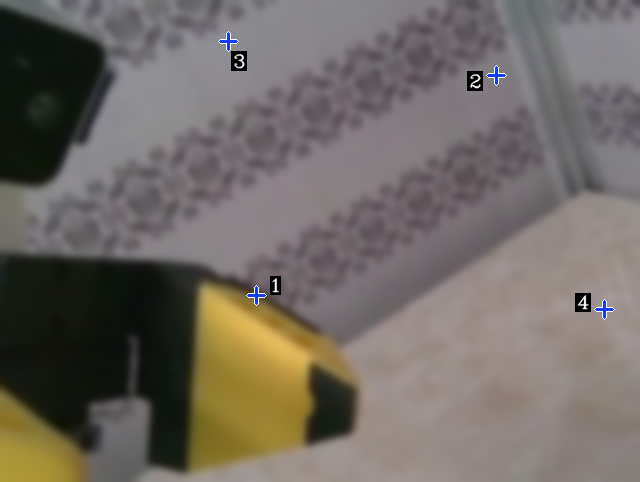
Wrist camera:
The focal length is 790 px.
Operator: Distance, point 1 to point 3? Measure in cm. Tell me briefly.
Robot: My estimate is 52.6 centimetres.
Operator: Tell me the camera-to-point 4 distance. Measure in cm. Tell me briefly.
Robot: 62.3 centimetres, roughly.
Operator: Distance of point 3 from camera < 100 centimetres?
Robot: Yes
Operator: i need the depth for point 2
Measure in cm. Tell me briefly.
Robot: Around 83.5 centimetres.
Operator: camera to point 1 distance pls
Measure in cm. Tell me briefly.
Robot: Somewhere near 25.3 centimetres.
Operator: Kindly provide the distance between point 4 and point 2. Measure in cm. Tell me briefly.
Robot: Approximately 31.5 centimetres.
